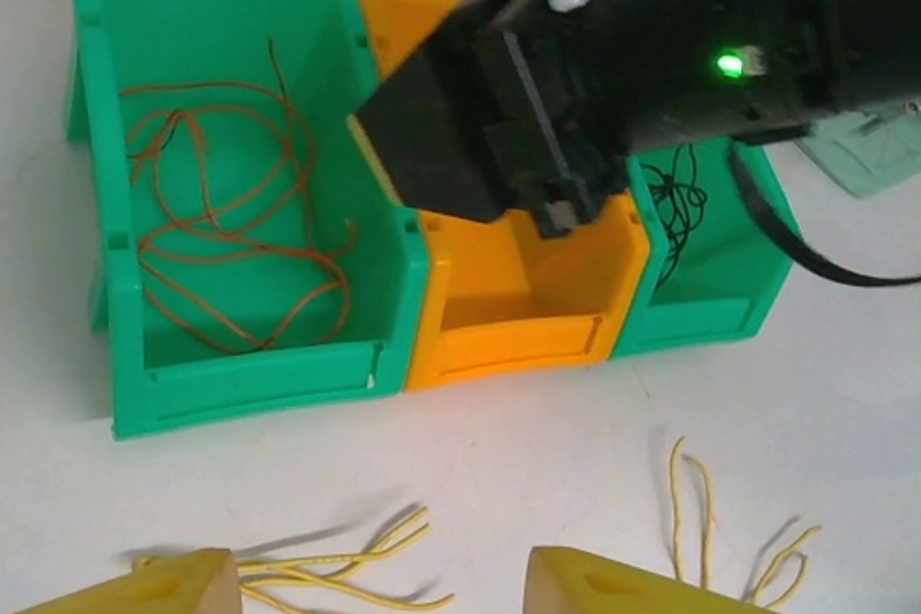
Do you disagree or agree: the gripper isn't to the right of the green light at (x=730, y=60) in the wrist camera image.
agree
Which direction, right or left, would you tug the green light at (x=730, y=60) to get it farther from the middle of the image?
right
